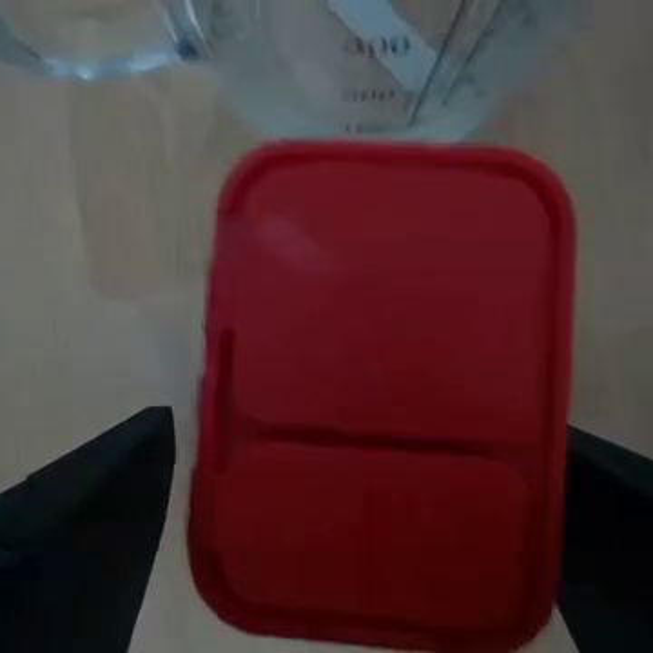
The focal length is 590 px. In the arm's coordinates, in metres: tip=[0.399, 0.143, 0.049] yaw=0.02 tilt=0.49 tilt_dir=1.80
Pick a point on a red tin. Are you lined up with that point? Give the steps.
Red tin: pixel (385, 392)
Spot straight below the gripper: (338, 430)
Offset right in the image ≈ 0.007 m
Offset up in the image ≈ 0.007 m
Image right, in the arm's axes = (cos(yaw), sin(yaw)) = (cos(0.02), sin(0.02)) = (1.000, 0.020)
Image up, in the arm's axes = (-sin(yaw), cos(yaw)) = (-0.020, 1.000)
Move = offset right · image right + offset up · image up = 0.007 · (1.000, 0.020) + 0.007 · (-0.020, 1.000) = (0.007, 0.007) m
Target = tip + move = (0.399, 0.143) + (0.007, 0.007) = (0.406, 0.150) m
Distance to move = √(0.007² + 0.007²) = 0.010 m
Lined up (within 0.02 m)? 0.010 < 0.02, so yes
